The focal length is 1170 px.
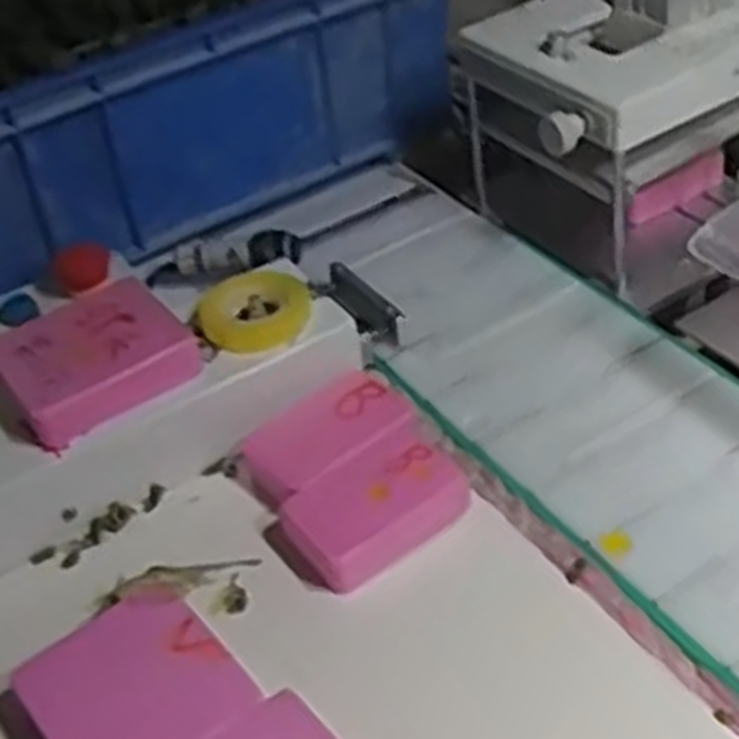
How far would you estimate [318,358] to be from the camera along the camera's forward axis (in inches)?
21.59

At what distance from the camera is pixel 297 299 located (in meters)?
0.555

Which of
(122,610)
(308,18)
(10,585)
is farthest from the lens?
(308,18)

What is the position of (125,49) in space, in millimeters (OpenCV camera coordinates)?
(-127, -167, 607)

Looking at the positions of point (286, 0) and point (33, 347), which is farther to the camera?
point (286, 0)

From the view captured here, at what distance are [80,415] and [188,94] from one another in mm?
230

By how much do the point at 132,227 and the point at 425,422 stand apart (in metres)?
0.246

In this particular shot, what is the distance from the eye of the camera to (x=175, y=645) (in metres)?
0.447

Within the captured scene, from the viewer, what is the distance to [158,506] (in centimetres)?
53.3

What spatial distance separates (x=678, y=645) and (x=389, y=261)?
295mm

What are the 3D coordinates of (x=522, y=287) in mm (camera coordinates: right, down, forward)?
(80, -43, 604)

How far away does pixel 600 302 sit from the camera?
0.584 metres

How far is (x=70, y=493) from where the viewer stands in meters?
0.508

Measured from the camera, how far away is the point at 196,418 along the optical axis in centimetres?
52.6

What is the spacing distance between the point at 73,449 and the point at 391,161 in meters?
0.342

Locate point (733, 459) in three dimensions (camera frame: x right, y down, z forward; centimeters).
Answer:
(15.3, 3.8, 49.0)

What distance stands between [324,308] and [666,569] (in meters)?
0.201

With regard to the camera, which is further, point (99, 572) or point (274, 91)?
point (274, 91)

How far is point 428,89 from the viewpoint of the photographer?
2.479 ft

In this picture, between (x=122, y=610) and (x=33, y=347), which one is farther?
(x=33, y=347)

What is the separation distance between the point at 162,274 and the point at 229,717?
307mm

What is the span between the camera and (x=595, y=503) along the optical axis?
1.598 ft

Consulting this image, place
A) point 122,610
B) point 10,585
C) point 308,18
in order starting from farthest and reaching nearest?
1. point 308,18
2. point 10,585
3. point 122,610
